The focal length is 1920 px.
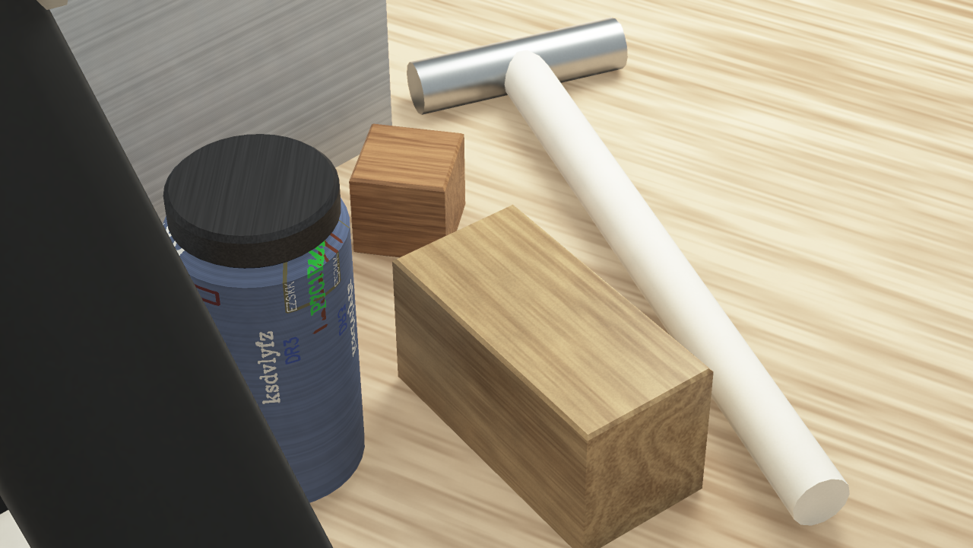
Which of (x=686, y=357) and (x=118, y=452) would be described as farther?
(x=686, y=357)

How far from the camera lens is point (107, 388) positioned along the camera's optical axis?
48.0cm

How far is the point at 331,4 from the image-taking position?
0.874 m

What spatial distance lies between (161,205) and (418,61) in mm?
165

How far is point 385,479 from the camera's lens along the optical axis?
0.775 metres

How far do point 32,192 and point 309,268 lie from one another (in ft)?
0.737

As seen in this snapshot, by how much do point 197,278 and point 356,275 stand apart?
192 millimetres

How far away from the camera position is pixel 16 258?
46.8 centimetres

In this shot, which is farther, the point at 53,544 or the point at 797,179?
the point at 797,179

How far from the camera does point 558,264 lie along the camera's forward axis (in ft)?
2.531

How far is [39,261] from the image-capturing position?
1.541ft

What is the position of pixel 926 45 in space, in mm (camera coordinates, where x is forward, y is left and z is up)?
(1007, -231, 120)

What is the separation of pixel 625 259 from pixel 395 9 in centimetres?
25.3

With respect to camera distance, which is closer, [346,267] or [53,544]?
[53,544]

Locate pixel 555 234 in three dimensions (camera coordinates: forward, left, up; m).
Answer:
(0.891, -0.032, 0.018)

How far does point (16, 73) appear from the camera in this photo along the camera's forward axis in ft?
1.528

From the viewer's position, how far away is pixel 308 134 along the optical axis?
2.971 ft
